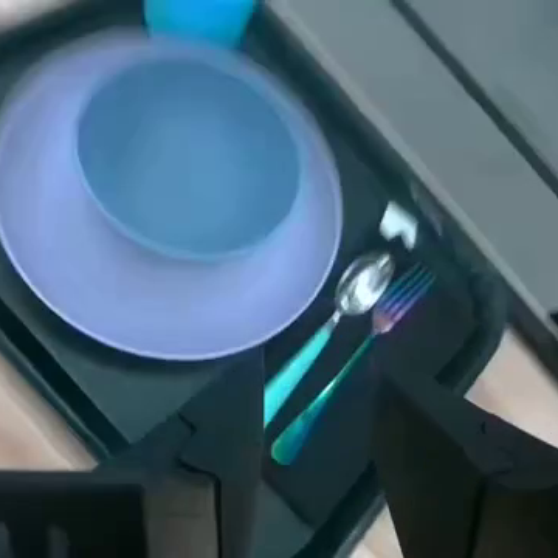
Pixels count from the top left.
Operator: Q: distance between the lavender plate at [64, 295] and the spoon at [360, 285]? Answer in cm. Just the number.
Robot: 22.6
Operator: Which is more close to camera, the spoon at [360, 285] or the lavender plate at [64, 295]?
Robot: lavender plate
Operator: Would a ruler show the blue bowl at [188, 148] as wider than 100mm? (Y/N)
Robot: Y
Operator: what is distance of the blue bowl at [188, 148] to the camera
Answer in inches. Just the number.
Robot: 14.2
